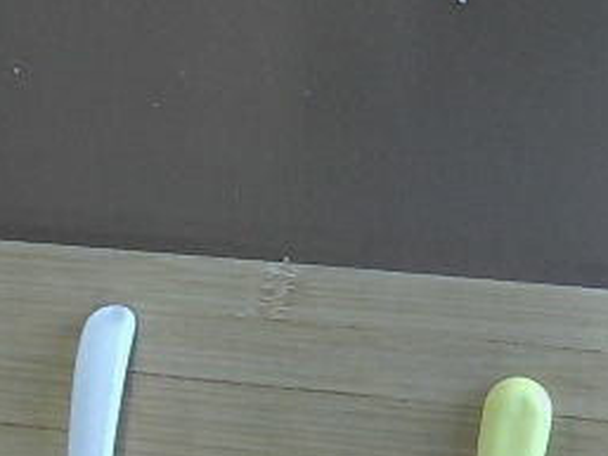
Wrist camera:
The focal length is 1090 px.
Input: What's the as-the-crow-flies distance from the spot at (x=467, y=438) to the spot at (x=436, y=81), in m? Leave out the unit.
Output: 0.123
Input: how far away is the spot at (x=594, y=95) from the camera in this shot
Measure in m. Leave out the unit.
Output: 0.366
Input: What distance is the spot at (x=467, y=438) from the camera at, in m? Leave out the unit.
Output: 0.354
